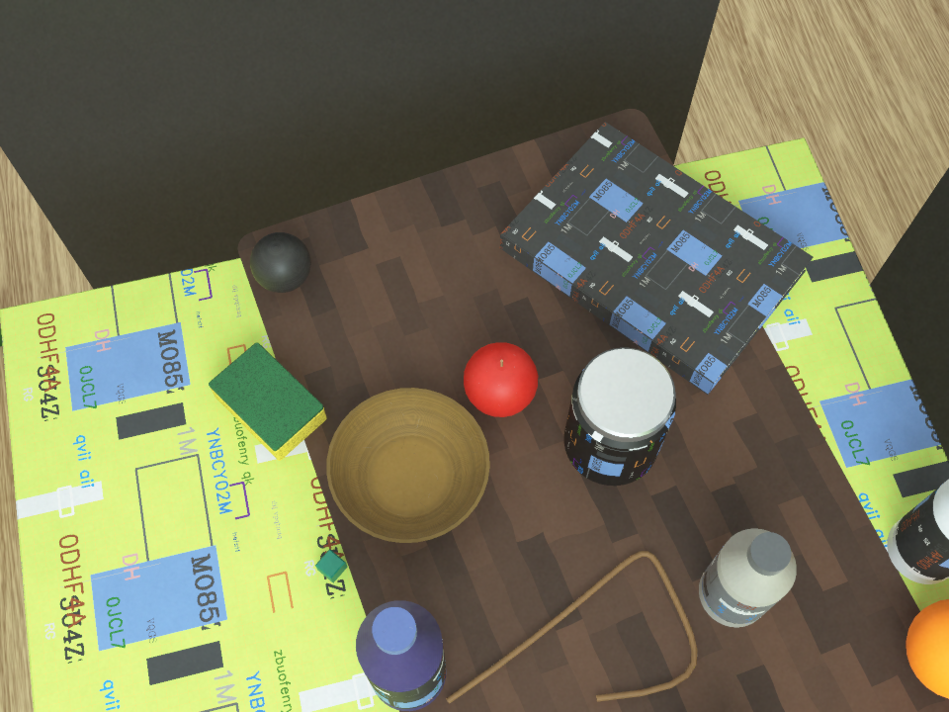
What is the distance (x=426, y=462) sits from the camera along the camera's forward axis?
1.01m

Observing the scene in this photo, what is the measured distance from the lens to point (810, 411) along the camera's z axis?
1034 mm

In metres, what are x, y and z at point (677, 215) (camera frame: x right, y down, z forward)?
(0.195, -0.135, 1.089)

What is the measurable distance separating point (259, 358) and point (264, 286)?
7.6 centimetres

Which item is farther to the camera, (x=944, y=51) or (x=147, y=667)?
(x=944, y=51)

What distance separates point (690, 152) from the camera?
2.06m

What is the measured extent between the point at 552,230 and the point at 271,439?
32.9 cm

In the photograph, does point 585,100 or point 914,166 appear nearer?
point 585,100

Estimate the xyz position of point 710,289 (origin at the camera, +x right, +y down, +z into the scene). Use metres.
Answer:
(0.219, -0.062, 1.056)

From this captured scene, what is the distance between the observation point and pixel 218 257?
1.56m

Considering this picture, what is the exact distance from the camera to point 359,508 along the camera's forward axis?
97.7 centimetres

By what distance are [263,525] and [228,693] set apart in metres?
0.14

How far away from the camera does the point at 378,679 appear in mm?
810

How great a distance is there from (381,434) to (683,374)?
0.28 meters

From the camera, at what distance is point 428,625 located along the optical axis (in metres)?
0.81

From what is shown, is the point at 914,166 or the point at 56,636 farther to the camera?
the point at 914,166

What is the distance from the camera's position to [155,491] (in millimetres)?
1003
